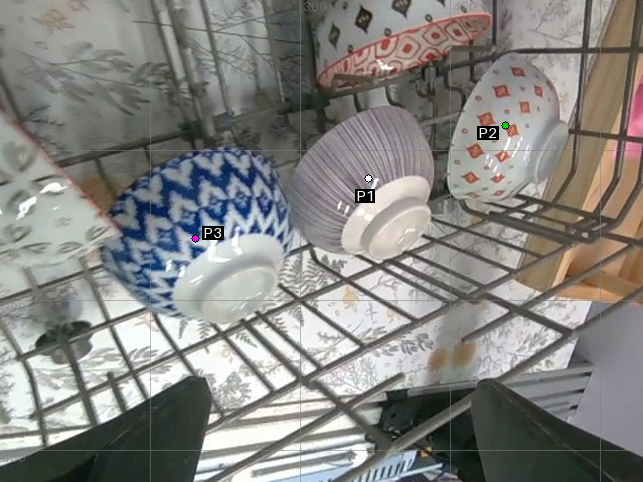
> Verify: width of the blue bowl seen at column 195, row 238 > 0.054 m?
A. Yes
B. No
A
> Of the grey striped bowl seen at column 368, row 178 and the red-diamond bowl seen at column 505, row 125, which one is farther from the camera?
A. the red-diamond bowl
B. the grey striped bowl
A
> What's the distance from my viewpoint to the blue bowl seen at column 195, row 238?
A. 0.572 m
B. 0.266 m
B
